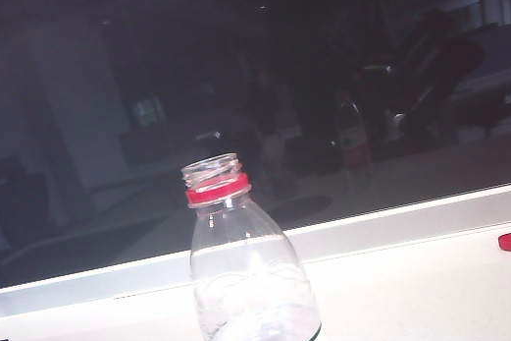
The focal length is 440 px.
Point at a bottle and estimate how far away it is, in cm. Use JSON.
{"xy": [255, 303], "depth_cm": 22.0}
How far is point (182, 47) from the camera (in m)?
0.646
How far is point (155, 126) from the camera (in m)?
0.689
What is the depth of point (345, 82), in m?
0.637
